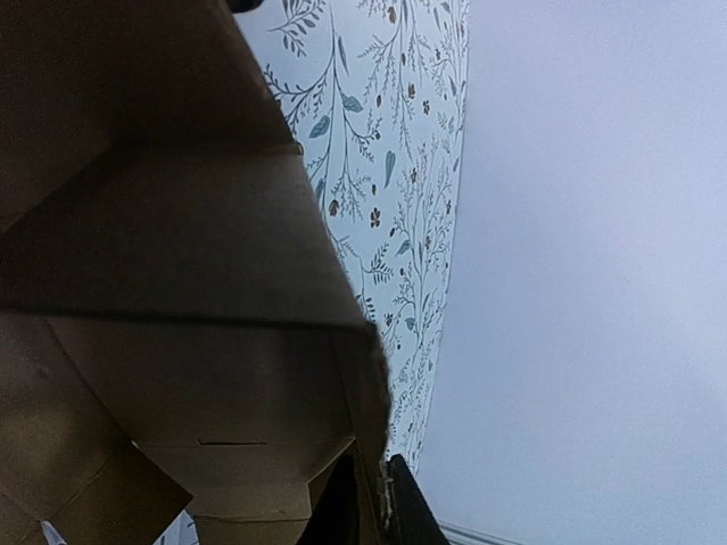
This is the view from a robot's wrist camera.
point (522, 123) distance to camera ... 18 inches
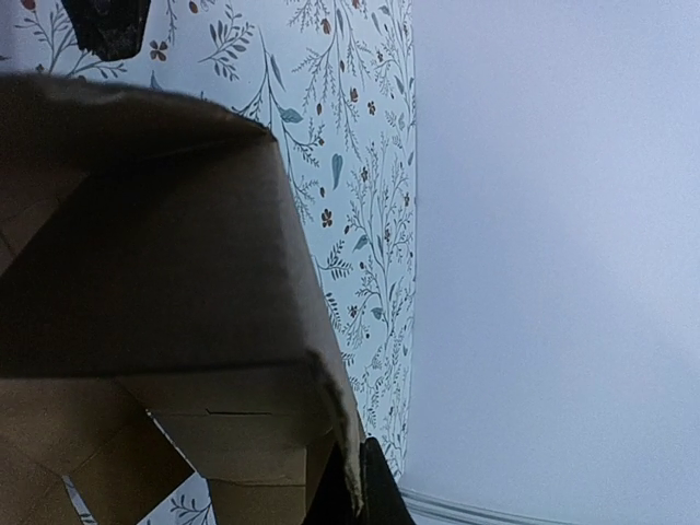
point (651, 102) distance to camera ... 13 inches
